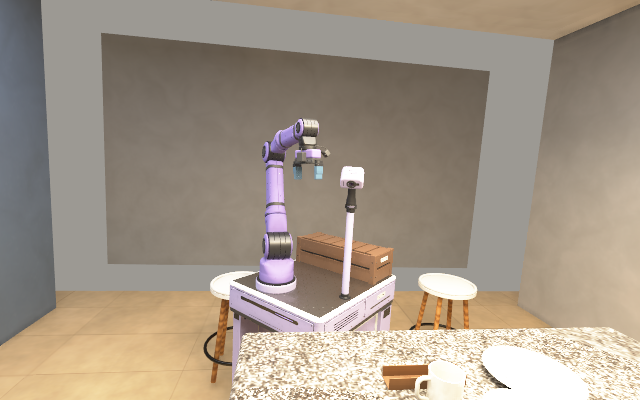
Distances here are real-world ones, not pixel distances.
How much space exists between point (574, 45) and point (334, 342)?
3.761 m

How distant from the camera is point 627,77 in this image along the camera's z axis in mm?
2655

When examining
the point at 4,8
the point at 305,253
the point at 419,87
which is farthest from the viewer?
the point at 419,87

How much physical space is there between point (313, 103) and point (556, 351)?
3.893m

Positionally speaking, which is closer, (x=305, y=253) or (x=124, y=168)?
(x=305, y=253)

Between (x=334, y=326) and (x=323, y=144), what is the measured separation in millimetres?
3443

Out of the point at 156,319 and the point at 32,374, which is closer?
the point at 32,374

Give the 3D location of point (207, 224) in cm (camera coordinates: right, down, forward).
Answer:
(-154.8, 33.7, 444.8)

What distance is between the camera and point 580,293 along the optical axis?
298.9 centimetres

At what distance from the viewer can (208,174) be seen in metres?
4.362

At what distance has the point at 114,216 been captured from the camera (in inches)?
168.57

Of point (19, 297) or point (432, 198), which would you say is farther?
point (432, 198)

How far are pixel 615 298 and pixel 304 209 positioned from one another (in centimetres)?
335.4

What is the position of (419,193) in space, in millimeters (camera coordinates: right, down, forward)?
(1470, -96, 4775)

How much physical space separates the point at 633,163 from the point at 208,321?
3848 millimetres

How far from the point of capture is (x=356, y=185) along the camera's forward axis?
1.307 m

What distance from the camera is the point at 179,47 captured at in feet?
13.488

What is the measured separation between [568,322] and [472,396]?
120.60 inches

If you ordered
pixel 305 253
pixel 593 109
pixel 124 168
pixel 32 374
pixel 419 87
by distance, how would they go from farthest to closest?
pixel 419 87 → pixel 124 168 → pixel 593 109 → pixel 32 374 → pixel 305 253

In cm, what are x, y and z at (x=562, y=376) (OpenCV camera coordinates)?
(70.4, 51.3, 93.8)

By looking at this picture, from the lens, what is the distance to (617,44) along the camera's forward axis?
2.745m

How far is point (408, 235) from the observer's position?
4841 millimetres

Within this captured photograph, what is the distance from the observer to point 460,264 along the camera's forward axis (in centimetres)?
501.3
